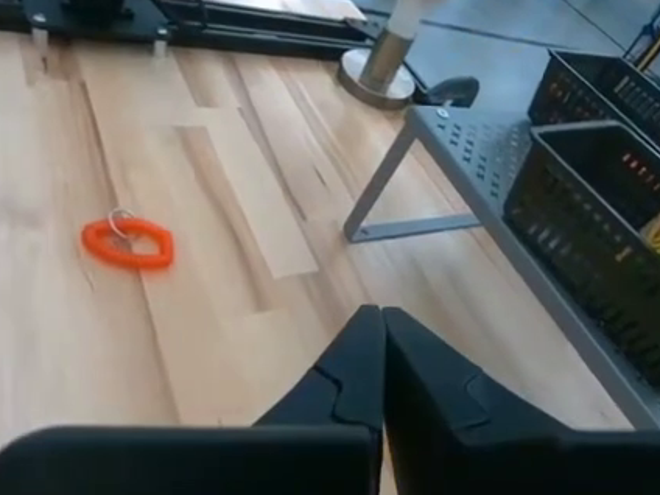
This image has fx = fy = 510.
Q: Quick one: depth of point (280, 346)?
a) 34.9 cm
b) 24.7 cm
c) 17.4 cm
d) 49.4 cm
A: a
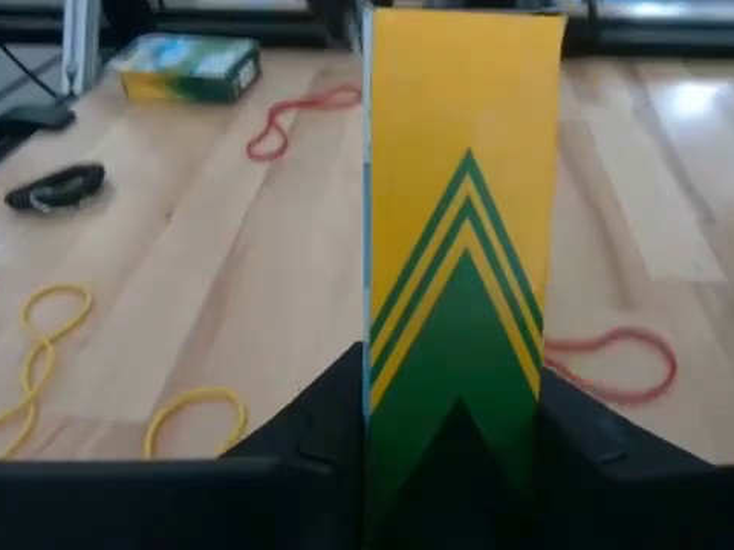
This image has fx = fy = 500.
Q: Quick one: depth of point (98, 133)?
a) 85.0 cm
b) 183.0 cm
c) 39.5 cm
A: c
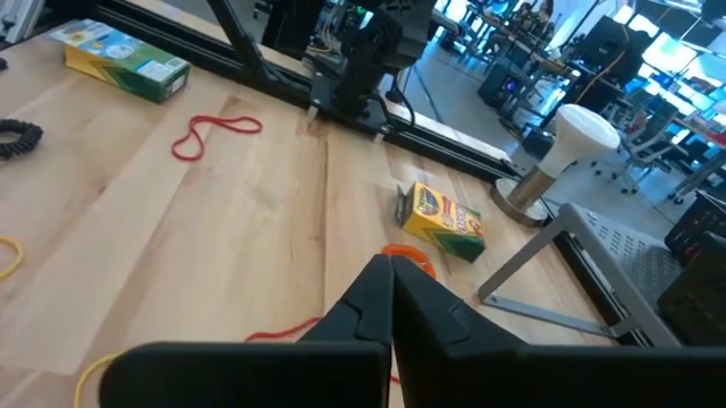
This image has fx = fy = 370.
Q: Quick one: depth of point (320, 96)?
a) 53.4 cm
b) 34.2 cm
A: a
